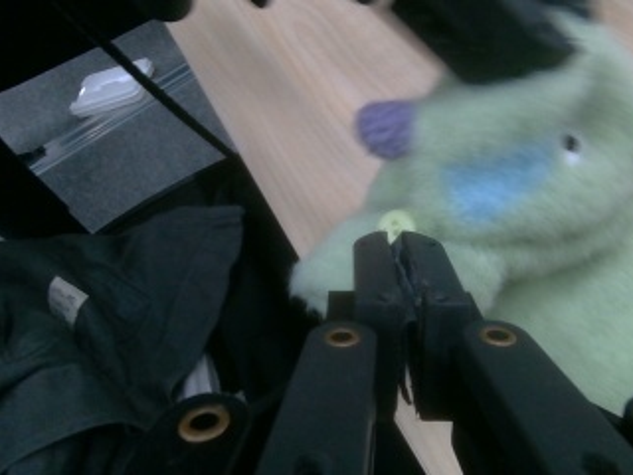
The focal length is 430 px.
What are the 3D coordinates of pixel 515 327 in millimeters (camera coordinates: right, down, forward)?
(33, 15, 68)

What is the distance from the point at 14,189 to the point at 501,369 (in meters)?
0.47

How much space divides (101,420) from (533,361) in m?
0.21

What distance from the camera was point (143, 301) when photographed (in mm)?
297

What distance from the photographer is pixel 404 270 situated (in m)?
0.09

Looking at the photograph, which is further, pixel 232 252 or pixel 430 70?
pixel 232 252

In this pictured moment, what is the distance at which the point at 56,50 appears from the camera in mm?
1372

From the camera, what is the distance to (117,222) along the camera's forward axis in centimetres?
46.5

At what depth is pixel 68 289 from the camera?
300 mm

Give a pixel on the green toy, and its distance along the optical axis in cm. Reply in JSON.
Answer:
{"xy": [546, 198], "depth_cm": 11.1}

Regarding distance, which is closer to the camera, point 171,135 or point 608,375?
point 608,375

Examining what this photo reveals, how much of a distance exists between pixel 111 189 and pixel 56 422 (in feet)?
3.65

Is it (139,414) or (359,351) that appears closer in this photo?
(359,351)

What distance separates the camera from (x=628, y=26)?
185 millimetres

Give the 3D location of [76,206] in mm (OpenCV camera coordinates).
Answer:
(-640, -82, 1207)

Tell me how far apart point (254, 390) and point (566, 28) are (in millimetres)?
218

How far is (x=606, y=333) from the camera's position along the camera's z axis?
129 mm

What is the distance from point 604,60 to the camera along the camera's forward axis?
10.2cm
